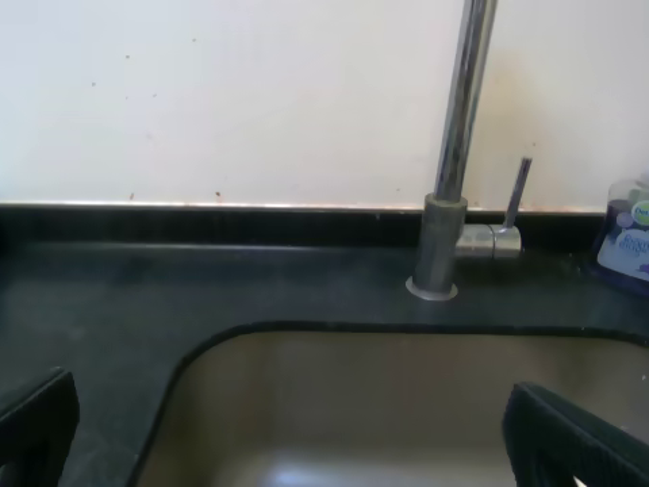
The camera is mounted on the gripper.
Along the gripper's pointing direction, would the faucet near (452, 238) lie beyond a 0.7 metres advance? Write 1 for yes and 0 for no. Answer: 0
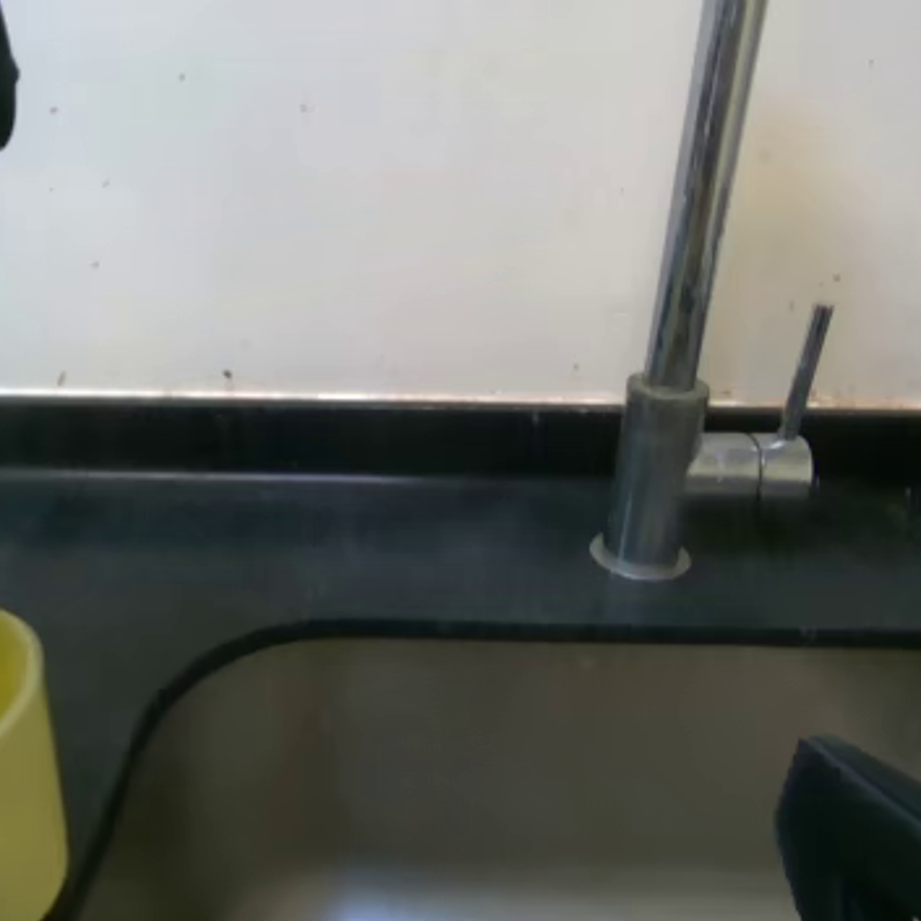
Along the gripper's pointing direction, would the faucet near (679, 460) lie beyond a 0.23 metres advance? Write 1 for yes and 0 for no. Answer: 1
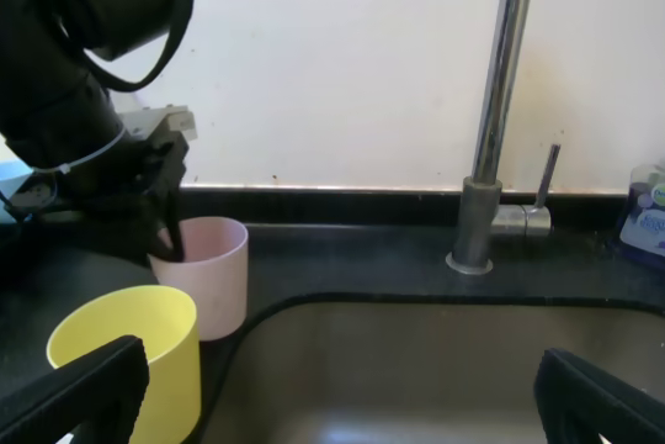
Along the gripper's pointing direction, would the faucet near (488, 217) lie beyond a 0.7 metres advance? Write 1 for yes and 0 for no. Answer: 0
